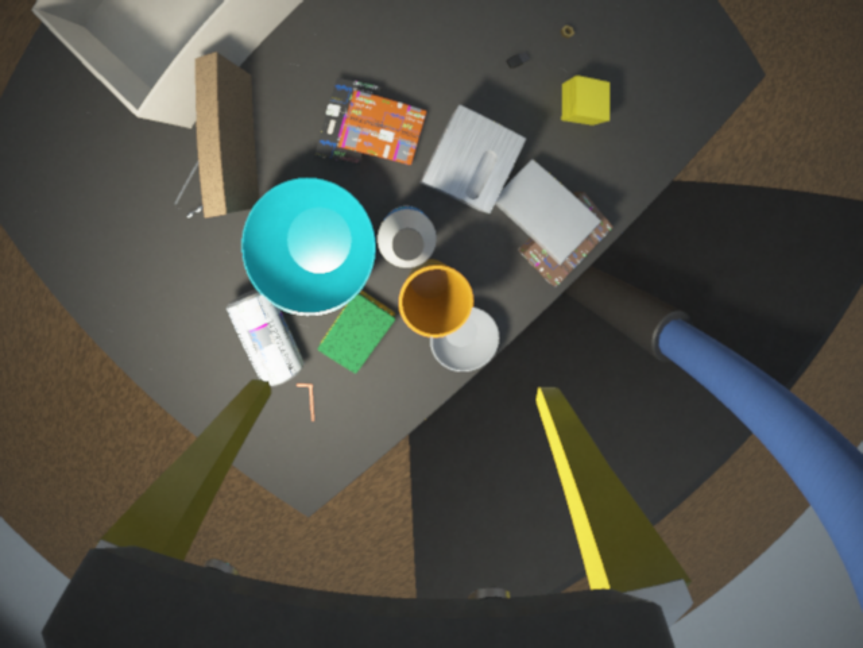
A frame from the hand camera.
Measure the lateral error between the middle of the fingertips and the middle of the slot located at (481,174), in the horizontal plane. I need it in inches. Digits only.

4.6

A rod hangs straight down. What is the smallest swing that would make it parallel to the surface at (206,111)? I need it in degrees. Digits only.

90

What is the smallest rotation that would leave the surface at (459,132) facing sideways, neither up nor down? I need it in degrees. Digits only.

90

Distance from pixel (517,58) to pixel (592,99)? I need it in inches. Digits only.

4.4

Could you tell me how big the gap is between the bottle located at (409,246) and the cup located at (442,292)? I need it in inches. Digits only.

0.2

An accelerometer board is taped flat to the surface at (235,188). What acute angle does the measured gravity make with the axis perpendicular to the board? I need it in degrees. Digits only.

90

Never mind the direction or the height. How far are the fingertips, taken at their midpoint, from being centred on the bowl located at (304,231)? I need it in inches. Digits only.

4.3

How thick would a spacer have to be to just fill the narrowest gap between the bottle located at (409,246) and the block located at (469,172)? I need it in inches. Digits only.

1.3

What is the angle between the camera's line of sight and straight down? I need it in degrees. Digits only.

19

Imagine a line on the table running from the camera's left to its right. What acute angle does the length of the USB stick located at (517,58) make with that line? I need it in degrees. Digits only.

31

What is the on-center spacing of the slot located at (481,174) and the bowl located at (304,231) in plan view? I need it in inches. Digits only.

8.5

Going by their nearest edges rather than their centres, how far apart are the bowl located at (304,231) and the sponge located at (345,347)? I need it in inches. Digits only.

0.6

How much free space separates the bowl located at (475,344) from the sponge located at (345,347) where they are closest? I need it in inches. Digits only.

2.0

